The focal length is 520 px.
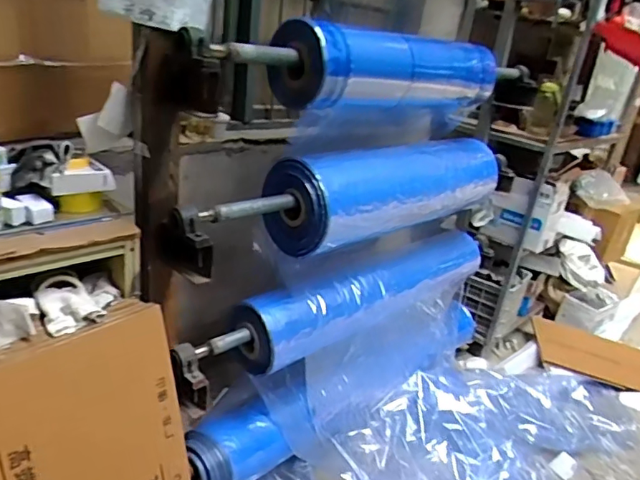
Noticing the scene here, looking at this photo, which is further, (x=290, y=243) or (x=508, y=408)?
(x=508, y=408)

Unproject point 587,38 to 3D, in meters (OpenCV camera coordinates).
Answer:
(1.043, -0.787, 2.015)

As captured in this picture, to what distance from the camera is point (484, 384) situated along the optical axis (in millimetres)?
2363

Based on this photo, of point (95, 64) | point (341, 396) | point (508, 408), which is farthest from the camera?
point (508, 408)

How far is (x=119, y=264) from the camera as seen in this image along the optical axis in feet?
3.879

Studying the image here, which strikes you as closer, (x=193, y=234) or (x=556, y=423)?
(x=193, y=234)

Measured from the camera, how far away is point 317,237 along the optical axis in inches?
55.42

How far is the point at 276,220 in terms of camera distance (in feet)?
4.935

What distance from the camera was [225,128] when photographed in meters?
1.736

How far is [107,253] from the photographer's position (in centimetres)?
110.1

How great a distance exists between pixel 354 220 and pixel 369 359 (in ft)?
2.048

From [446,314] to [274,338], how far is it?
1094mm

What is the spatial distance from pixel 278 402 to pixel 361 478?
0.357 m

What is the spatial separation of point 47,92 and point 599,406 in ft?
8.730

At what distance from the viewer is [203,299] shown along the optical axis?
190.4cm

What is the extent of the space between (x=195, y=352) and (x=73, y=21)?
2.993 feet

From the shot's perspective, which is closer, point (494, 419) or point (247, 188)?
point (247, 188)

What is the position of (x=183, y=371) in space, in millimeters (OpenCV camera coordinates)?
(-348, 334, 1313)

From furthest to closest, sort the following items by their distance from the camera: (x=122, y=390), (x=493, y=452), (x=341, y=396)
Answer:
(x=493, y=452) → (x=341, y=396) → (x=122, y=390)

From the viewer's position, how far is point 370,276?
1772 millimetres

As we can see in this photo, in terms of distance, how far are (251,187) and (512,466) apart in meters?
1.462

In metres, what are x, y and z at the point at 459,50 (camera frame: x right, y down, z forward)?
(0.485, -0.658, 1.793)

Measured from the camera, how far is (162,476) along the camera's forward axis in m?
1.215
